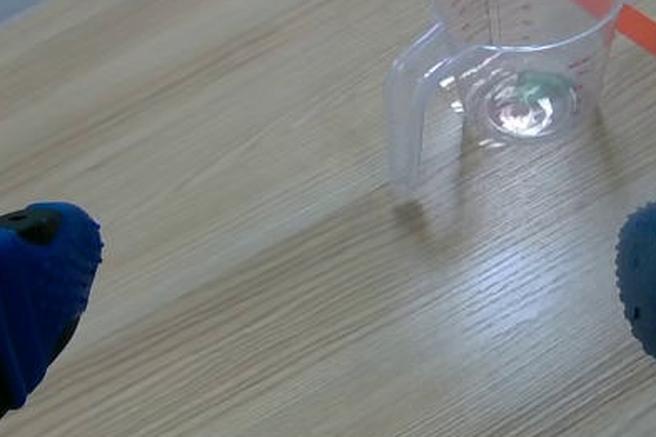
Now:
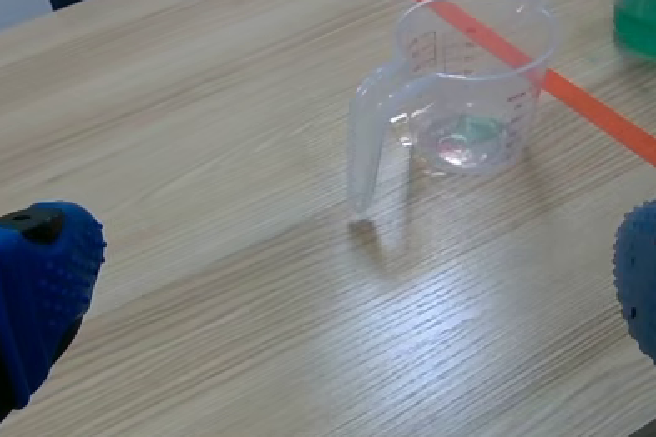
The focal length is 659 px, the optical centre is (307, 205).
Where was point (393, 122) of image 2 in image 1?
[443, 86]
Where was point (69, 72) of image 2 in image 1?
[106, 44]
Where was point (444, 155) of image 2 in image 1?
[501, 122]
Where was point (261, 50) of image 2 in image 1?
[301, 5]
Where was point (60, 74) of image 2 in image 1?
[98, 47]
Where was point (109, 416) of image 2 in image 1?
[151, 427]
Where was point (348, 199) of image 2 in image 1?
[391, 181]
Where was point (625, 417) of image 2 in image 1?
out of view
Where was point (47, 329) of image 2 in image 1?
on the gripper
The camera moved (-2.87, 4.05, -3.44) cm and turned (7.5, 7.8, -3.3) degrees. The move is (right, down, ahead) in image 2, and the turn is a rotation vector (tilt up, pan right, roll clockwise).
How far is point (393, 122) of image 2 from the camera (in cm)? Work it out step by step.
Match in image 1: (443, 86)
Lens distortion: small
Corrected for the turn = (443, 86) rotated by (-7.5, -7.8, 3.3) degrees = (354, 180)
Disparity in y = 180 - 122 = 58 px
Pixels from centre = 180 - 205 = -25 px
Depth = (focal length * move down - pixels from centre * move ahead) / disparity = (659 * 4.05 - (-25) * (-3.44)) / 58 = (2668.95 - 86) / 58 = 2582.95 / 58 = 44.5 cm
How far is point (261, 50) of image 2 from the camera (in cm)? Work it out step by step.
Match in image 1: (301, 5)
Lens distortion: small
Corrected for the turn = (301, 5) rotated by (-7.5, -7.8, 3.3) degrees = (221, 92)
Disparity in y = 92 - 50 = 42 px
Pixels from centre = 92 - 205 = -113 px
Depth = (focal length * move down - pixels from centre * move ahead) / disparity = (659 * 4.05 - (-113) * (-3.44)) / 42 = (2668.95 - 388.72) / 42 = 2280.23 / 42 = 54.3 cm
